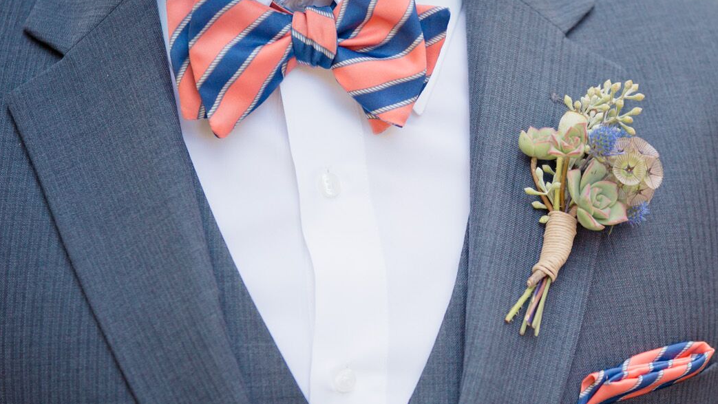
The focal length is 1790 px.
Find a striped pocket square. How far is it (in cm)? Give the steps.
Pixel: (643, 374)
Endpoints: (577, 397), (714, 349)
Apparent span = √((714 - 577)² + (397 - 349)²) = 145 px
Real span ≈ 6.3 cm
Depth = focal length × real span / apparent span = 1790 × 6.3 / 145 = 77.8 cm
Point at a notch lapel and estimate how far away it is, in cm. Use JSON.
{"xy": [499, 269], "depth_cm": 77.4}
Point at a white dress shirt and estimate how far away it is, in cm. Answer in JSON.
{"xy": [339, 177], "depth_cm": 78.7}
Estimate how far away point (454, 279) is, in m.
0.788
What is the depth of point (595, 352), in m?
0.788
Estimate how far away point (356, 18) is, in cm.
79.7
